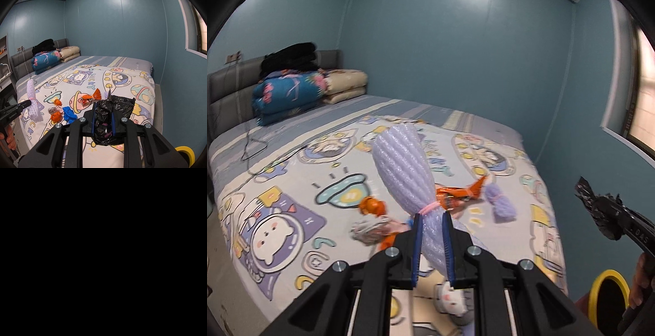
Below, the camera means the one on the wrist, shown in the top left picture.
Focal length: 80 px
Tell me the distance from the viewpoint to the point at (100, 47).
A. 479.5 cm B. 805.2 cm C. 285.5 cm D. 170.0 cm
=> D.
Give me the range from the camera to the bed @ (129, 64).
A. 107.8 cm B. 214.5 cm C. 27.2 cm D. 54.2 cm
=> A.
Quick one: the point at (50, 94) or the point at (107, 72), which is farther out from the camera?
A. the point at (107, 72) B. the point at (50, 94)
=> A.
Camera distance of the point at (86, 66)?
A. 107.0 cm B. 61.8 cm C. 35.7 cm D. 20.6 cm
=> A.
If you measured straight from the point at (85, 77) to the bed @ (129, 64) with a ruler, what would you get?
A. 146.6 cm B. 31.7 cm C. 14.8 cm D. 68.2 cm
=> D.
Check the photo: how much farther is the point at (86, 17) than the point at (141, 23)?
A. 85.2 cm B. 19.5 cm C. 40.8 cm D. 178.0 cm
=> C.
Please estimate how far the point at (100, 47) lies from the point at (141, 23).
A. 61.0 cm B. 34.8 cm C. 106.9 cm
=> C.
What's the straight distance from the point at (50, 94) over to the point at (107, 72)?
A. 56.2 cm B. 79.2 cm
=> A.
